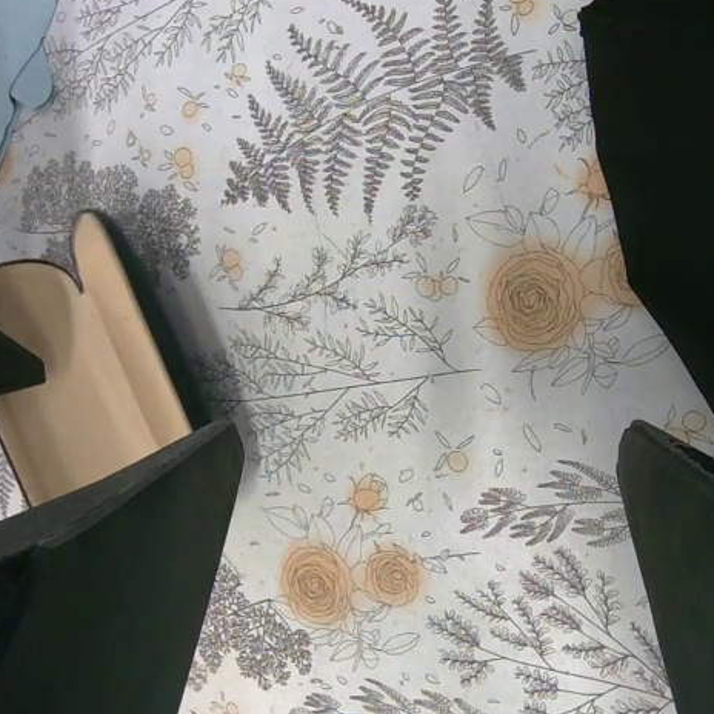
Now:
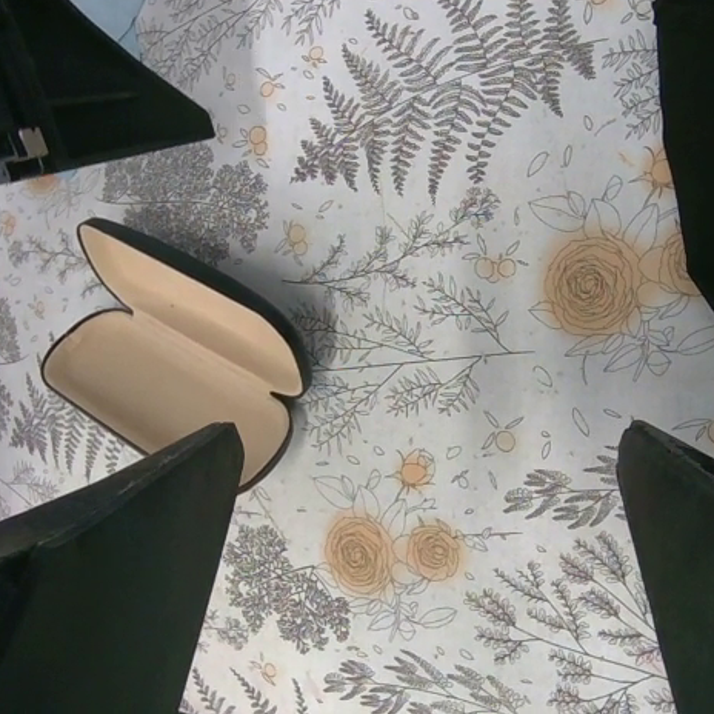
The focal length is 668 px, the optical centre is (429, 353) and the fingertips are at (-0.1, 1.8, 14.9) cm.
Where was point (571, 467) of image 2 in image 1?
[525, 483]
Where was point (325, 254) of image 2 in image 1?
[261, 279]
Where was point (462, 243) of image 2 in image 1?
[402, 262]
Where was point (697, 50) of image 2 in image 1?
[624, 59]
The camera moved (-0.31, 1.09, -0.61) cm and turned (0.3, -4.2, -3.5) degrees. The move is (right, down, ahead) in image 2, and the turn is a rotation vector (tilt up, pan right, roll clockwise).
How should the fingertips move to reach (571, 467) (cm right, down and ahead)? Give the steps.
Same point in image 1: (525, 483)
Lens distortion: small
With the camera's turn undone = (525, 483) rotated by (-0.3, 4.2, 3.5) degrees = (567, 496)
Parallax in y = 496 - 467 = 29 px
Pixels from centre = 496 - 353 = 143 px
Depth = (focal length * move down - pixels from centre * move ahead) / parallax = (668 * 1.09 - 143 * (-0.61)) / 29 = (728.12 - (-87.23)) / 29 = 815.35 / 29 = 28.1 cm
Right of the camera = (x - centre x) * depth / focal length = (571 - 429) * 28.1 / 668 = 6.0 cm
Down from the camera = (y - centre y) * depth / focal length = (467 - 353) * 28.1 / 668 = 4.8 cm
From the fingertips = (right, down, depth) - fingertips = (6.0, 4.8, 28.1) - (-0.1, 1.8, 14.9) = (6.1, 3.0, 13.2) cm
Would closing now pinch that exact spot? no
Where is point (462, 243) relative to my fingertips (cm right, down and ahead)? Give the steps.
Same point in image 1: (402, 262)
Lens distortion: small
With the camera's turn undone = (402, 262) rotated by (-0.3, 4.2, 3.5) degrees = (456, 266)
Parallax in y = 266 - 243 = 23 px
Pixels from centre = 266 - 353 = -87 px
Depth = (focal length * move down - pixels from centre * move ahead) / parallax = (668 * 1.09 - (-87) * (-0.61)) / 23 = (728.12 - 53.07) / 23 = 675.05 / 23 = 29.3 cm
Right of the camera = (x - centre x) * depth / focal length = (462 - 429) * 29.3 / 668 = 1.4 cm
Down from the camera = (y - centre y) * depth / focal length = (243 - 353) * 29.3 / 668 = -4.8 cm
From the fingertips = (right, down, depth) - fingertips = (1.4, -4.8, 29.3) - (-0.1, 1.8, 14.9) = (1.5, -6.6, 14.4) cm
Would closing now pinch that exact spot? no
